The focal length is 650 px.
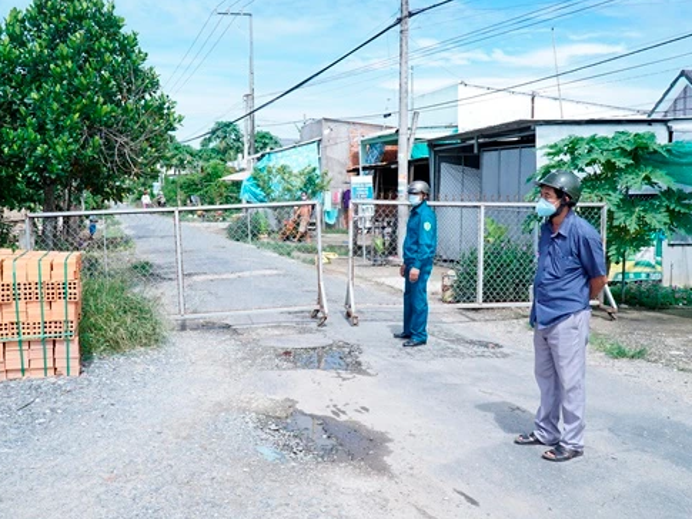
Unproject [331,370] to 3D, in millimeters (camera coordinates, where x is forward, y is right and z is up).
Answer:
(6589, -148, -1122)

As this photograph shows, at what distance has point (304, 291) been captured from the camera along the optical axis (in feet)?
38.1

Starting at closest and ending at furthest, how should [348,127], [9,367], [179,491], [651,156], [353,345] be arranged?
[179,491], [9,367], [353,345], [651,156], [348,127]

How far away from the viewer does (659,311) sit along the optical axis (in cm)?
1057

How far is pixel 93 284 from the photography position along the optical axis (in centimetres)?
743

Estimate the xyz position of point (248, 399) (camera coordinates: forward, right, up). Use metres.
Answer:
(5.59, -0.84, -1.21)

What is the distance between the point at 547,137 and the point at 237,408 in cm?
909

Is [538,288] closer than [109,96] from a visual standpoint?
Yes

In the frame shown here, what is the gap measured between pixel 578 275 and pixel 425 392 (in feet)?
6.64

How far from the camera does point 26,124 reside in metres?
9.54

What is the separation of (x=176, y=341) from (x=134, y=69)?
562 centimetres

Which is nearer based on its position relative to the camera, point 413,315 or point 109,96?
point 413,315

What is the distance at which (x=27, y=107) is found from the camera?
980 centimetres

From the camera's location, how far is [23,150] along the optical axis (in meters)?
9.49

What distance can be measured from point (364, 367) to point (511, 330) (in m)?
3.03

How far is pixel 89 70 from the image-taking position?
32.7 ft

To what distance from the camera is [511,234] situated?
13.3 meters

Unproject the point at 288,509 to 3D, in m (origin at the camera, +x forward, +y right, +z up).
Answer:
(3.70, -0.33, -1.42)

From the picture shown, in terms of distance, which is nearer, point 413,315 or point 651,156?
point 413,315

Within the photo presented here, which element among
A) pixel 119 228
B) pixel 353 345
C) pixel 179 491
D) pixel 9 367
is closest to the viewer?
pixel 179 491

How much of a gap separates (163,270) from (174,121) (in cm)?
388

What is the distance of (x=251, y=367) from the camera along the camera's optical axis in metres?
6.63

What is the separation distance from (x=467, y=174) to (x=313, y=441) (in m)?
12.5
